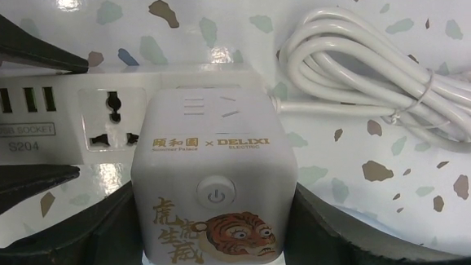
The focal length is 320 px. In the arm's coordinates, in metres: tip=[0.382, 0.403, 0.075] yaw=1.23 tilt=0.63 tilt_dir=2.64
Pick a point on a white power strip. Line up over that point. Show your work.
White power strip: at (20, 117)
Going straight down, the gripper lands at: (213, 182)
Gap right in the image ≈ -0.095 m
Gap up in the image ≈ 0.027 m
Image right, in the arm's axes = (cos(yaw), sin(yaw)) = (cos(1.23), sin(1.23)) = (0.334, 0.942)
Image up, in the arm's axes = (-sin(yaw), cos(yaw)) = (-0.942, 0.334)
Move = gap right · image right + gap up · image up = -0.095 · (0.334, 0.942) + 0.027 · (-0.942, 0.334) = (-0.057, -0.080) m
Target = tip + move = (0.382, 0.403) + (-0.057, -0.080) = (0.325, 0.323) m
Length of the move = √((-0.057)² + (-0.080)²) = 0.098 m
Lined up before moving (within 0.02 m)? 0.098 ≥ 0.02, so no
